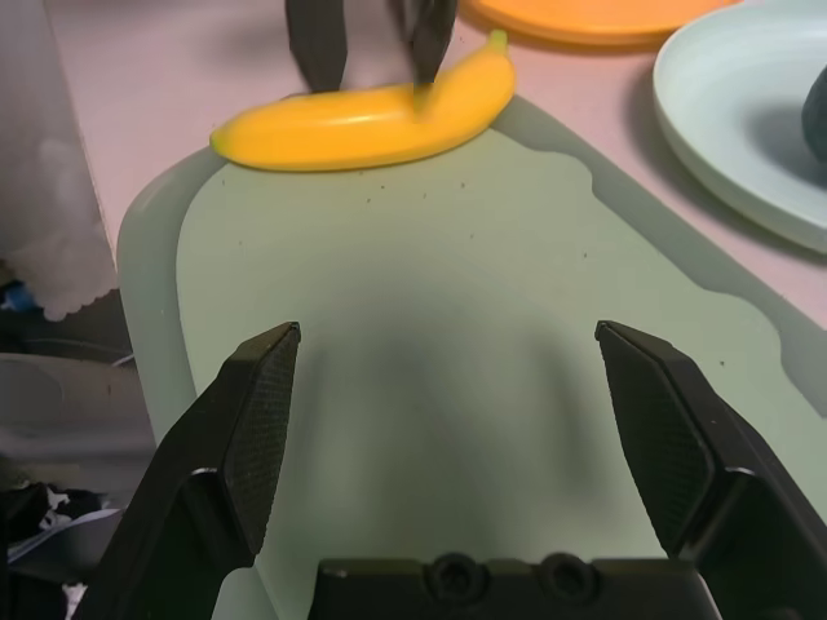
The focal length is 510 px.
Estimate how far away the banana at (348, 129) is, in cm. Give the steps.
Actual span ≈ 14.3 cm
Edges: (241, 164), (515, 77)
Apparent span = sqrt((515 - 241)^2 + (164 - 77)^2) = 287 px
Depth = focal length * actual span / apparent span = 510 * 14.3 / 287 = 25.4 cm
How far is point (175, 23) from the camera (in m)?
0.366
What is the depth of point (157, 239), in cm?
23.1
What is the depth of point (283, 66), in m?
0.320
